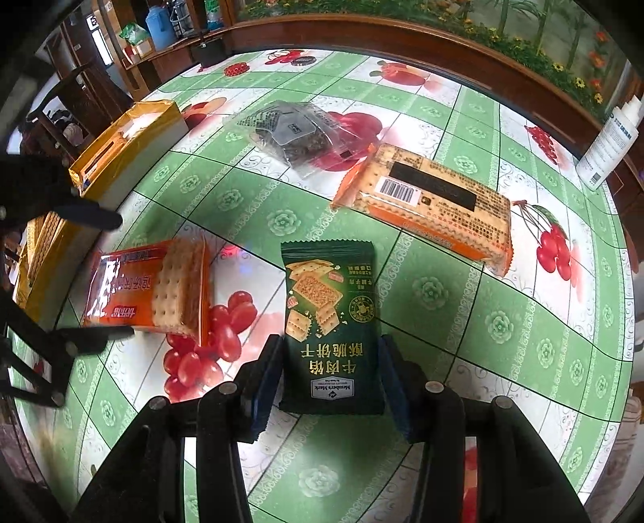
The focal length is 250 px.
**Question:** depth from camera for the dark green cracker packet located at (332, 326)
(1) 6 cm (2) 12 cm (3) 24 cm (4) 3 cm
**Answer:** (2)

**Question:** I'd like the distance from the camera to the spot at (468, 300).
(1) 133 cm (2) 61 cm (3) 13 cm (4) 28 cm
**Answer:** (3)

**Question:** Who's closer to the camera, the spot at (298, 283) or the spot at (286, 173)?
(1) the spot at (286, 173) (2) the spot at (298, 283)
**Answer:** (2)

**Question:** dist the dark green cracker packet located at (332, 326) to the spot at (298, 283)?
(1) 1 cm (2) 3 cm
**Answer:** (2)

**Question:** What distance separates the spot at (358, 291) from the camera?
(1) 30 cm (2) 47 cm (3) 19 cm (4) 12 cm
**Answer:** (4)

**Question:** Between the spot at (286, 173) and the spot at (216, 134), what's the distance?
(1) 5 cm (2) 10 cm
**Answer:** (2)

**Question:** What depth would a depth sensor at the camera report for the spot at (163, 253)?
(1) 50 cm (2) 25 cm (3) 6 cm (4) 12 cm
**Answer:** (4)

